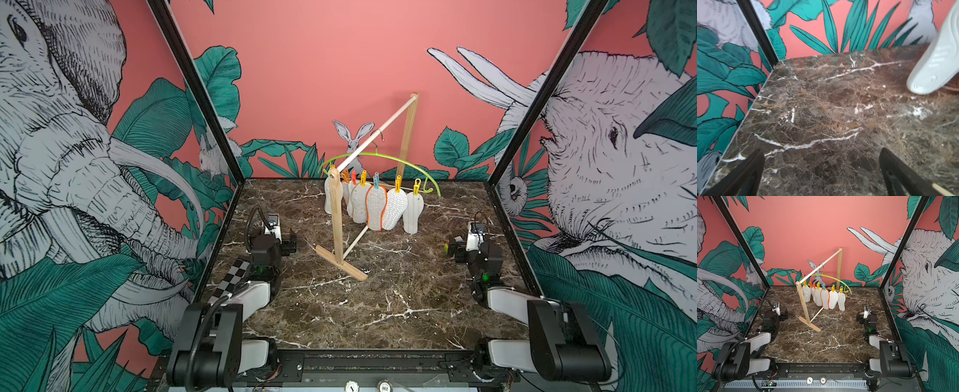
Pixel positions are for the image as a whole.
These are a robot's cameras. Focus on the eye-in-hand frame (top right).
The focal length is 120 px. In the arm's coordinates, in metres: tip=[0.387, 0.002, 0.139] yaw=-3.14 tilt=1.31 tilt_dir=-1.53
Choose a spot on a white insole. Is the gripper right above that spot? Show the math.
White insole: at (954, 40)
Spot straight below the gripper: (834, 188)
Error right in the image: about 0.192 m
Error up in the image: about 0.128 m
Image right, in the arm's axes = (cos(yaw), sin(yaw)) = (cos(-3.14), sin(-3.14)) = (-1.000, -0.002)
Image up, in the arm's axes = (-sin(yaw), cos(yaw)) = (0.002, -1.000)
Move = error right * image right + error up * image up = 0.192 * (-1.000, -0.002) + 0.128 * (0.002, -1.000) = (-0.192, -0.128) m
Target = tip + move = (0.387, 0.002) + (-0.192, -0.128) = (0.195, -0.126) m
Distance to move = sqrt((-0.192)^2 + (-0.128)^2) = 0.231 m
Lined up (within 0.02 m)? 0.231 >= 0.02, so no
